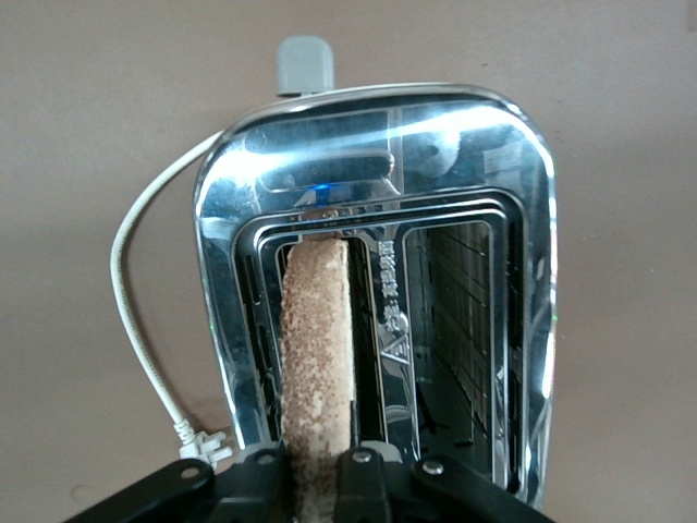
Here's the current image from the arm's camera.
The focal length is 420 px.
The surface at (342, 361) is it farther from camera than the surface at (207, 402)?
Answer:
No.
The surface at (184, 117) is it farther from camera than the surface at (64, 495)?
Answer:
No.
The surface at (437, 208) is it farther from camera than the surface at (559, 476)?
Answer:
No.
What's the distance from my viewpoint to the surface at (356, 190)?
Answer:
Approximately 6.4 inches.
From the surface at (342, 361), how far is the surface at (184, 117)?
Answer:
Approximately 10.6 inches.
